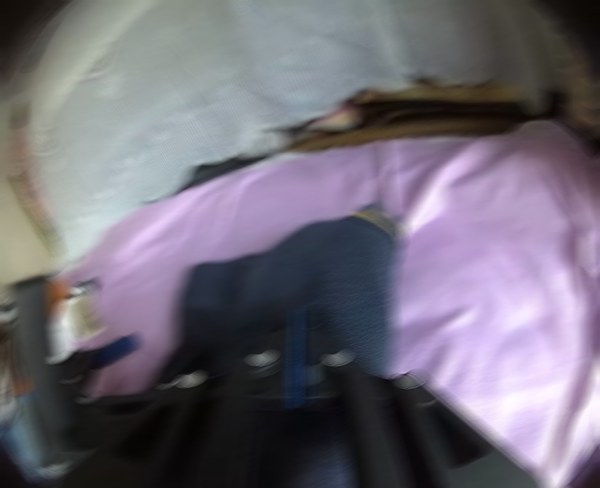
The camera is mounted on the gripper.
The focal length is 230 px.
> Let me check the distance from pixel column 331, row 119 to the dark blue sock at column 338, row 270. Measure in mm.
410 millimetres
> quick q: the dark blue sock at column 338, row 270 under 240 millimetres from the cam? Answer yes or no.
yes
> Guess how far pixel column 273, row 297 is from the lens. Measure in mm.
139 millimetres
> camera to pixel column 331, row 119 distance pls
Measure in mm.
416 millimetres
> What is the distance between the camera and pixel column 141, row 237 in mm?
390 millimetres
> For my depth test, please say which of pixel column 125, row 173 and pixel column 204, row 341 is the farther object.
pixel column 125, row 173
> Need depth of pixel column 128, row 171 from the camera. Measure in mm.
525 millimetres
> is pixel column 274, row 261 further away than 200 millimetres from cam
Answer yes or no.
no
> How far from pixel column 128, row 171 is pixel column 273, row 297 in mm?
700 millimetres
